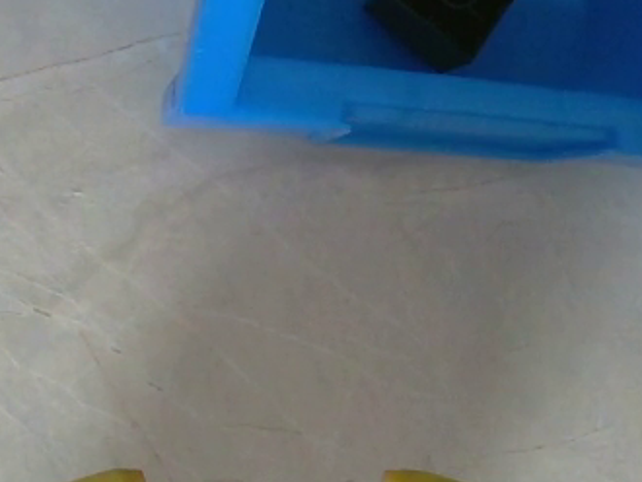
The photo places point 168,335 at a depth of 22cm.
The photo places point 364,263 at a depth of 24cm.
The photo places point 415,401 at a depth of 25cm.
The photo places point 584,14 at a depth of 26cm.
The photo places point 74,378 at a depth of 21cm.
The photo places point 63,65 at a depth of 21cm.
The distance from the camera to point 55,356 is 21cm.
The distance of point 55,356 from point 63,65 is about 8cm.
